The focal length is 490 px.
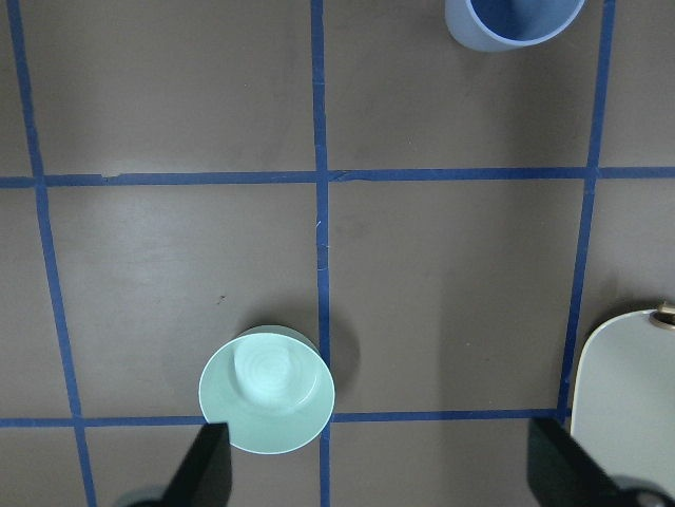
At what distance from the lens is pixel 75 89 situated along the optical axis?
0.40 meters

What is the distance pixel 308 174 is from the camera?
42.3cm

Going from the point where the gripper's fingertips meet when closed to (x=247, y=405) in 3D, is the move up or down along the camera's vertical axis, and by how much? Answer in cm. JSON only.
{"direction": "down", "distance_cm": 9.1}

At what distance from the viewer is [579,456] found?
0.395 feet

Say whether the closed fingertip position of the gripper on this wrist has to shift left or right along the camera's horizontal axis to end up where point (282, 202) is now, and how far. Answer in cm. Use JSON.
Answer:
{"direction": "left", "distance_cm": 6.5}

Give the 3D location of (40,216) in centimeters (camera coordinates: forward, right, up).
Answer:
(42.8, -26.7, 3.0)

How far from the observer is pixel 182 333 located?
0.46 meters

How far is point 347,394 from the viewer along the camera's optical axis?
47.8 centimetres

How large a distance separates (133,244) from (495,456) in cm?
41.1

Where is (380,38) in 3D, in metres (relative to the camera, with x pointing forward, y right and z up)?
(0.396, 0.030, 0.172)

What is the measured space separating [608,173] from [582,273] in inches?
3.62

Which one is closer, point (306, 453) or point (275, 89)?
point (275, 89)

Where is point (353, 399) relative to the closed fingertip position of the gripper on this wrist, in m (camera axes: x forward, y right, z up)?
(0.321, -0.001, -0.087)

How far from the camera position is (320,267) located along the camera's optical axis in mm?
445

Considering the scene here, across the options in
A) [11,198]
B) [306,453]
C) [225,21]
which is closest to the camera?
[225,21]

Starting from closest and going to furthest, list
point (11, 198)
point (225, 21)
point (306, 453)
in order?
1. point (225, 21)
2. point (11, 198)
3. point (306, 453)

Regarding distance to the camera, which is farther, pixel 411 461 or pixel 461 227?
pixel 411 461

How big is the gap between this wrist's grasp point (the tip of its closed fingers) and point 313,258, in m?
0.29

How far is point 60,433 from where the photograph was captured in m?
0.48

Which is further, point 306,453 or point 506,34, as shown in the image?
point 306,453

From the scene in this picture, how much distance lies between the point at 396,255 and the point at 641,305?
24.0cm

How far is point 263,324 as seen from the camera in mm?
459

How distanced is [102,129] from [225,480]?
361mm

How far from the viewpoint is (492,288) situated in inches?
17.85

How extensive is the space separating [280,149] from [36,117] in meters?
0.20

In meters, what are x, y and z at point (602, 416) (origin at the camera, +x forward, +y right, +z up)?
(0.483, 0.257, -0.165)

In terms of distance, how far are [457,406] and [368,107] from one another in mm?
299
